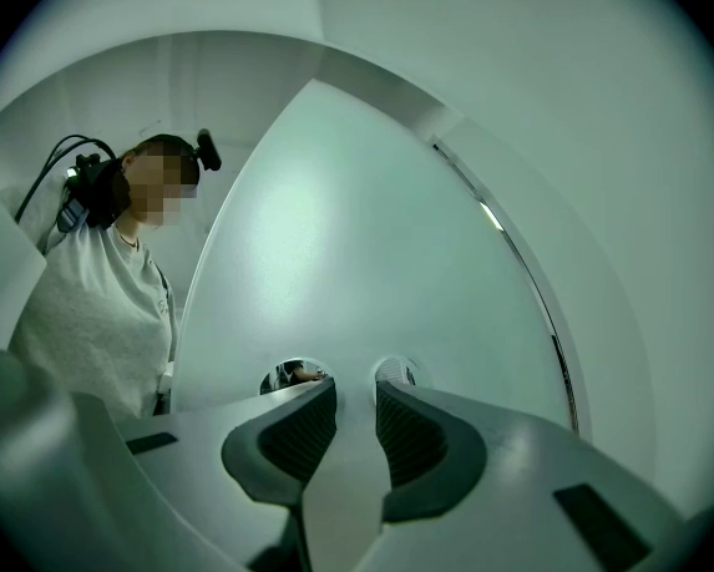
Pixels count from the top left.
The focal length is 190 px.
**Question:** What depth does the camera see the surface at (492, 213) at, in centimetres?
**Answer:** 65.1 centimetres

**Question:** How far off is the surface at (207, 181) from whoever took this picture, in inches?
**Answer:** 69.8 inches

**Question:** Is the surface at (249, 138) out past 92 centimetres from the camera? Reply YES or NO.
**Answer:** YES

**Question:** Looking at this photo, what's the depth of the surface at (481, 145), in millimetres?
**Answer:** 666 millimetres

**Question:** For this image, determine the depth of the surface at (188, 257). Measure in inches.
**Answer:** 101.8 inches

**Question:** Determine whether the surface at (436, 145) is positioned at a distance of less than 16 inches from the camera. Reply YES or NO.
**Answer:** NO

